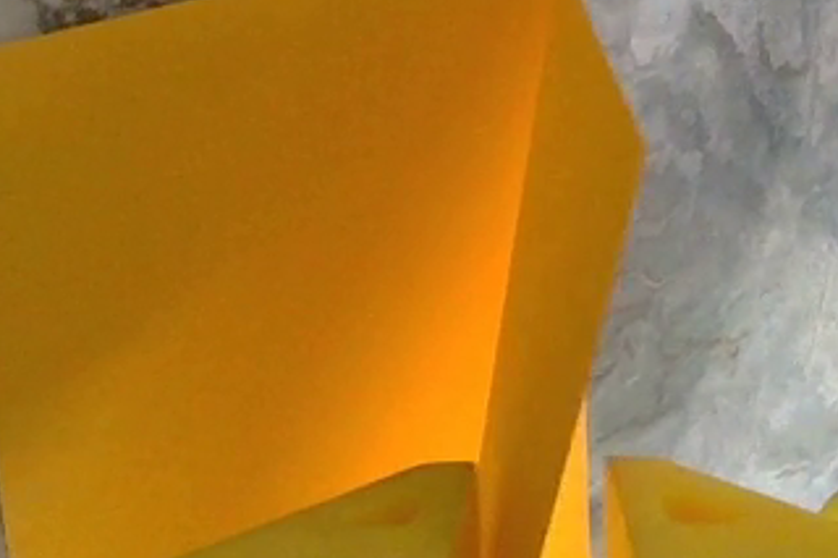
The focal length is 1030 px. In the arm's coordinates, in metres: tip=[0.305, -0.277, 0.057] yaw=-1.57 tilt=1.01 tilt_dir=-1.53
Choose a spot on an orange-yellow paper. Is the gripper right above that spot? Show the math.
Orange-yellow paper: pixel (294, 223)
Where the gripper would land: (229, 369)
Error right in the image ~ 0.011 m
Error up in the image ~ 0.013 m
Image right, in the arm's axes = (cos(yaw), sin(yaw)) = (cos(-1.57), sin(-1.57)) = (0.001, -1.000)
Image up, in the arm's axes = (-sin(yaw), cos(yaw)) = (1.000, 0.001)
Move = error right * image right + error up * image up = 0.011 * (0.001, -1.000) + 0.013 * (1.000, 0.001) = (0.013, -0.011) m
Target = tip + move = (0.305, -0.277) + (0.013, -0.011) = (0.318, -0.288) m
Length of the move = sqrt(0.013**2 + (-0.011)**2) = 0.017 m
Lined up (within 0.02 m)? 0.017 < 0.02, so yes
